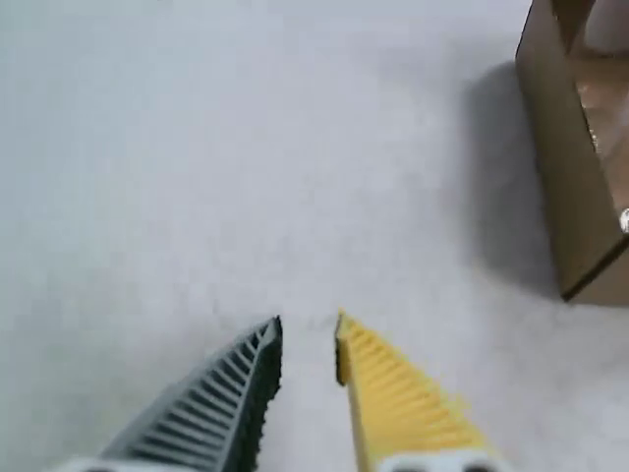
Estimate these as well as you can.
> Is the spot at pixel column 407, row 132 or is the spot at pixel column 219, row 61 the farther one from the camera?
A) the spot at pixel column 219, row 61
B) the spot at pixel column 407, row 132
A
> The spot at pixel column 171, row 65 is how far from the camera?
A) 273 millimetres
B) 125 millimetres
A
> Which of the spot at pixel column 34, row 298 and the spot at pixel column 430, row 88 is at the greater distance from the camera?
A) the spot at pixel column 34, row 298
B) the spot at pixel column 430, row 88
B
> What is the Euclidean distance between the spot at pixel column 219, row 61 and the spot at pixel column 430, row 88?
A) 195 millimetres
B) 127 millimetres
B
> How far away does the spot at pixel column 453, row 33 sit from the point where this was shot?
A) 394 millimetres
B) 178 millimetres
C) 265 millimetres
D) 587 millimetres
C
